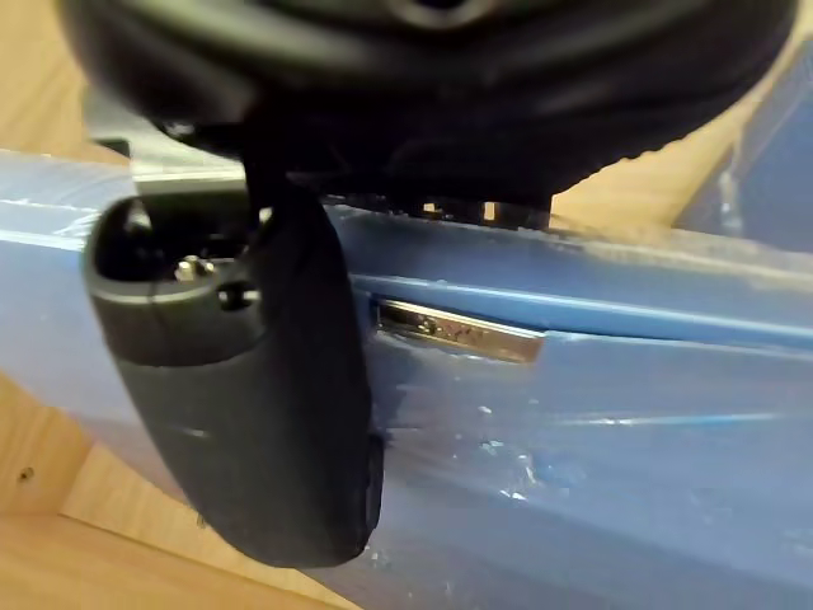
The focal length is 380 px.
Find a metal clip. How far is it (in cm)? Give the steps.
Location: (460, 331)
Edge pixels: (377, 314), (538, 350)
Size in pixels = √((538 − 377)² + (350 − 314)²) = 165 px
Actual size ≈ 3.1 cm
Depth = focal length × actual size ÷ size in pixels = 380 × 3.1 ÷ 165 = 7.1 cm
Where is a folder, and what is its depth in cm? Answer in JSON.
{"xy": [572, 432], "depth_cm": 8.7}
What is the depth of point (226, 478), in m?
0.06
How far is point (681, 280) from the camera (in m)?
0.07
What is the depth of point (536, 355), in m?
0.07
